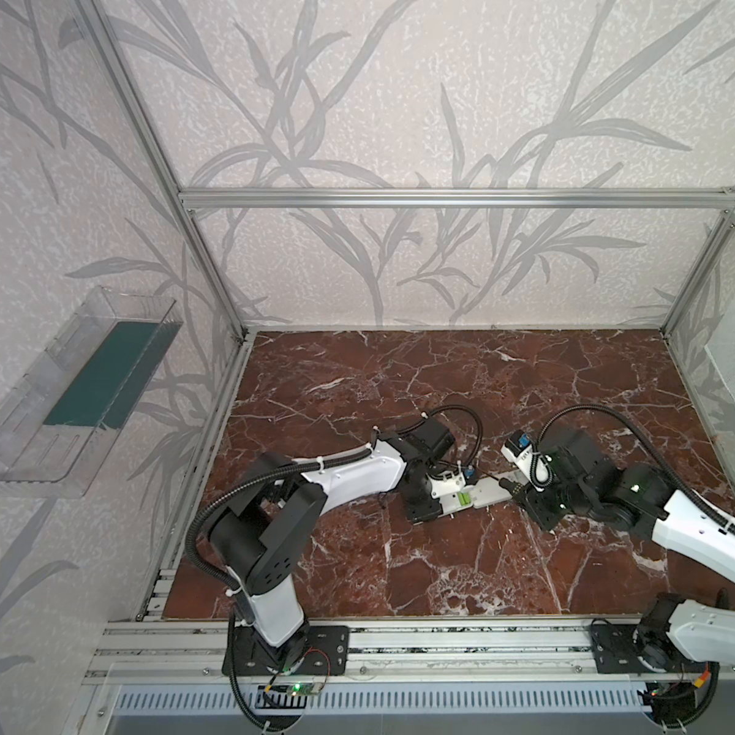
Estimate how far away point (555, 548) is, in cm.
87.2
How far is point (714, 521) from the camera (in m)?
0.49
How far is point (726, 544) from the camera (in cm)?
47.6
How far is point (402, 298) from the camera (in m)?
1.22
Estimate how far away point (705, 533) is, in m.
0.49
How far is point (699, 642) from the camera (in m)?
0.60
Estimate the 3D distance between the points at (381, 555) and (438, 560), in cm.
10.9
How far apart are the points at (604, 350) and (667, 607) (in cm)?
68.9
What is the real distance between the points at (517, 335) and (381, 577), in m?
0.71
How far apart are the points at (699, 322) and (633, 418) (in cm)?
33.8
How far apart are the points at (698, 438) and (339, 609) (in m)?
0.85
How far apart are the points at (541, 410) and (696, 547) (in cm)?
58.8
